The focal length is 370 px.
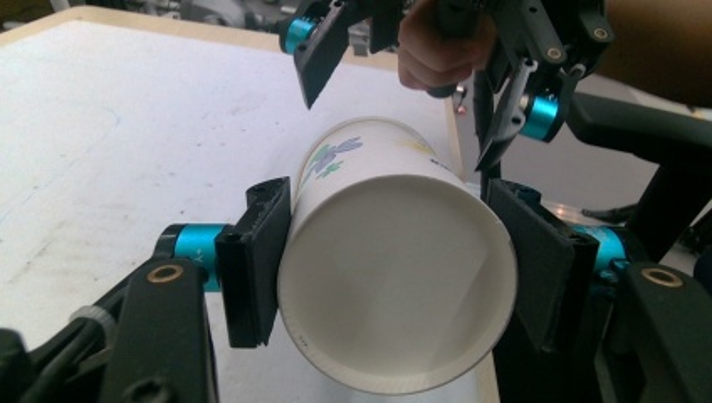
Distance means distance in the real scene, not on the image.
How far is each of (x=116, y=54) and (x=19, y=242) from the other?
292 mm

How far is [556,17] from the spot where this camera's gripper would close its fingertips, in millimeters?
122

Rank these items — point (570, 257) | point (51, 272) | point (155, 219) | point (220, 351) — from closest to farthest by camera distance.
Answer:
point (570, 257), point (220, 351), point (51, 272), point (155, 219)

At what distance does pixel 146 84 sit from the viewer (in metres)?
0.379

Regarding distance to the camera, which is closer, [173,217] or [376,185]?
[376,185]

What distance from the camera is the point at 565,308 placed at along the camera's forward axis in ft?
0.239

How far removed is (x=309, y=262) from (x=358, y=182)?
0.021 metres

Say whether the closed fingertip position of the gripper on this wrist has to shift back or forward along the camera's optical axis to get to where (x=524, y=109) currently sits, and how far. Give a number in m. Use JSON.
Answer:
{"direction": "forward", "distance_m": 0.028}

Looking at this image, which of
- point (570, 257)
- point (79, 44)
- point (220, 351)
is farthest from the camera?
point (79, 44)

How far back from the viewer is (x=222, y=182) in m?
0.282

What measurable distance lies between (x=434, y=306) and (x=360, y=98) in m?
0.359

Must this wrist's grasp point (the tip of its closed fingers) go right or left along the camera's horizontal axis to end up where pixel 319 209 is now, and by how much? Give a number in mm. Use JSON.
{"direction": "left", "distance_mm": 17}

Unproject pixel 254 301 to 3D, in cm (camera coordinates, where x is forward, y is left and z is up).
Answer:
(7.7, 2.2, -2.1)

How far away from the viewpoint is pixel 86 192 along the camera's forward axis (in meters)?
0.257

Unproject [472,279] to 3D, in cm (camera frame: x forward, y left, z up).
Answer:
(8.3, -2.6, -1.8)

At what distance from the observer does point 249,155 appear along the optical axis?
0.310 meters

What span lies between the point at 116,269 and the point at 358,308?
0.641 feet

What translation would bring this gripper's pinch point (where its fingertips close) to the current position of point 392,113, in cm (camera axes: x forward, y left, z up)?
(28.3, -2.9, 10.3)

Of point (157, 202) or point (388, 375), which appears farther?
point (157, 202)

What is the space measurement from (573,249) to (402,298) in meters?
0.037

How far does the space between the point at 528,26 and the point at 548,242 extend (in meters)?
0.110

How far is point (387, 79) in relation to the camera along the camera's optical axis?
0.463 meters

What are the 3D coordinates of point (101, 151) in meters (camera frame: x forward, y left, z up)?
(0.292, 0.205, 0.040)

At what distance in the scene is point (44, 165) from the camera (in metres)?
0.273

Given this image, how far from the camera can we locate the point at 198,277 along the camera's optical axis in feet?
0.213

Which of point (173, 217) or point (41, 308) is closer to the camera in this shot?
point (41, 308)

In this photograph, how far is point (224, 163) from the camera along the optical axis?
299 mm
